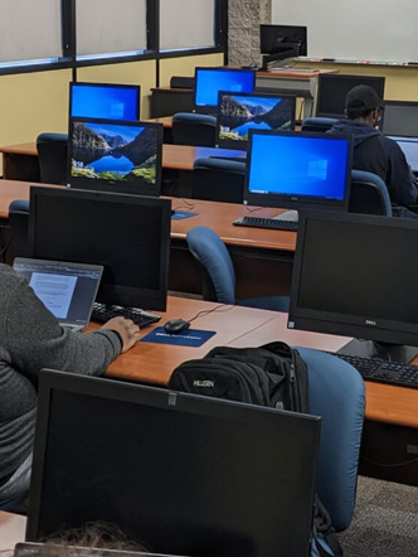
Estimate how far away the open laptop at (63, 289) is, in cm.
409.0
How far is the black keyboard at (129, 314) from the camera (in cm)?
422.3
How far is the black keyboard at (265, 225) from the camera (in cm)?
576.2
